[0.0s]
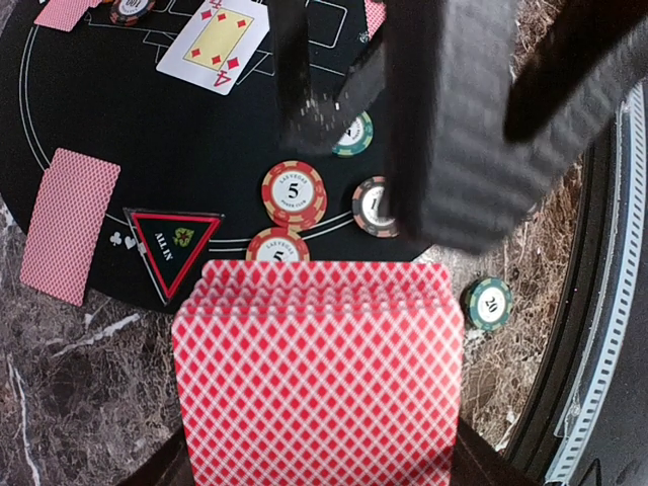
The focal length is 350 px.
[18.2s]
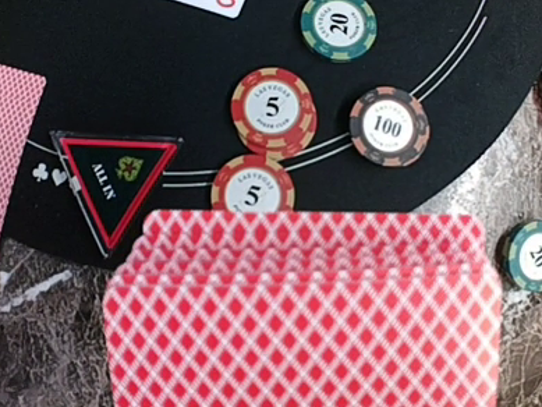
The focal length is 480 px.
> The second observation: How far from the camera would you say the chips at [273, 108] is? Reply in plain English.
Looking through the camera, the chips at [273, 108] is about 229 millimeters away.
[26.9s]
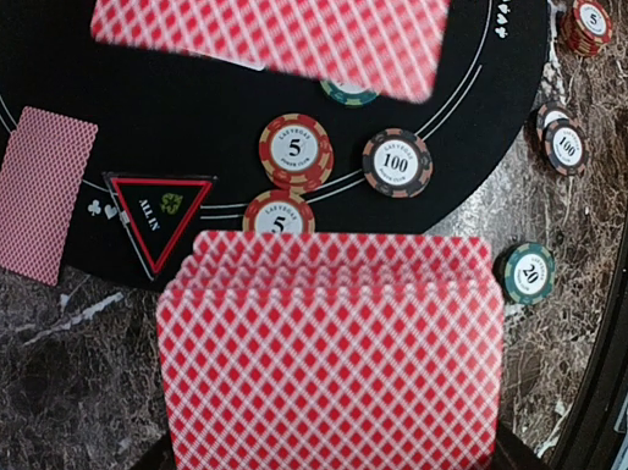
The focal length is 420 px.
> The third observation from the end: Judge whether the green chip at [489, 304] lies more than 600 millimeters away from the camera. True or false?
False.
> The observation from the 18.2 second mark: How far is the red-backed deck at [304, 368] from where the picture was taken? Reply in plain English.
The red-backed deck at [304, 368] has a depth from the camera of 69 millimeters.
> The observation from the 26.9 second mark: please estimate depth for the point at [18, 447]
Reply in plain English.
The camera sees the point at [18, 447] at a depth of 223 millimeters.
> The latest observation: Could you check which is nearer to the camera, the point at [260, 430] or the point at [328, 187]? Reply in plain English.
For the point at [260, 430] versus the point at [328, 187], closer to the camera is the point at [260, 430].
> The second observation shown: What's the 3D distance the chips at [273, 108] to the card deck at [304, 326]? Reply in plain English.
The direct distance between the chips at [273, 108] and the card deck at [304, 326] works out to 173 millimeters.
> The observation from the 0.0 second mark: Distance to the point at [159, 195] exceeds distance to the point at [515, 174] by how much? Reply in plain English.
Compared with the point at [515, 174], the point at [159, 195] is farther from the lens by 179 millimeters.
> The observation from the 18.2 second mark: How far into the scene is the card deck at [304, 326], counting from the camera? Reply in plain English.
In camera coordinates, the card deck at [304, 326] has a depth of 69 millimeters.
